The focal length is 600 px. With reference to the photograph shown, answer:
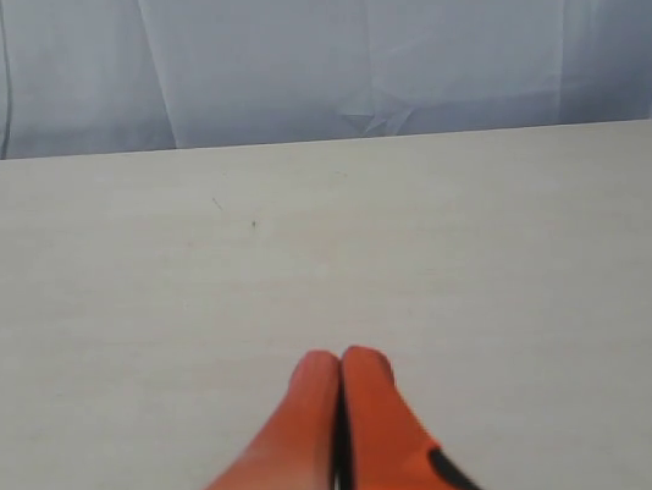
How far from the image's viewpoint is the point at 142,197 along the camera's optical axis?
1.952 ft

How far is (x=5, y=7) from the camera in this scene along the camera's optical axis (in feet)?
2.15

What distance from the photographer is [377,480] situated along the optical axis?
0.240 feet

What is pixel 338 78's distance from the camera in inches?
27.13

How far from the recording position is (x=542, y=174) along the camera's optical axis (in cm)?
57.4

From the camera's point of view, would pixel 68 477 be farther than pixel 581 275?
No

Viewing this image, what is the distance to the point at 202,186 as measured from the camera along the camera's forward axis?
0.61 m

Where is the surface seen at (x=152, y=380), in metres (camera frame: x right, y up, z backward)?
(-0.108, -0.085, -0.383)

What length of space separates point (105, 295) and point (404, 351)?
9.10 inches

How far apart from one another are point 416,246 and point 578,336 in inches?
5.73

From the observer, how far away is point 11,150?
752 mm

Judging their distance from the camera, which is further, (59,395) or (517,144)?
(517,144)

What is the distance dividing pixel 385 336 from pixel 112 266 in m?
0.24

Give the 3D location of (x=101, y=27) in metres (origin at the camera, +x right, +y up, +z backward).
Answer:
(-0.243, 0.236, -0.663)

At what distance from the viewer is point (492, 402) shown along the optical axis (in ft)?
1.14

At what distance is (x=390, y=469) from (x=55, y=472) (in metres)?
0.31

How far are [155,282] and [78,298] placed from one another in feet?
0.18

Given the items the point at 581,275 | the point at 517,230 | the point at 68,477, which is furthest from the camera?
the point at 517,230

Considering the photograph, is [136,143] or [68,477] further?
[136,143]

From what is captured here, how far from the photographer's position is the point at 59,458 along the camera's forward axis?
34.0 centimetres

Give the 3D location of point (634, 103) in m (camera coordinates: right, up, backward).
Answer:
(0.370, 0.170, -0.713)

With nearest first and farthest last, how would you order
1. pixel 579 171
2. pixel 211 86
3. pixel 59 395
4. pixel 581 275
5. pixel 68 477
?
pixel 68 477
pixel 59 395
pixel 581 275
pixel 579 171
pixel 211 86

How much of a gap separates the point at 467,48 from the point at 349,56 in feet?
0.43
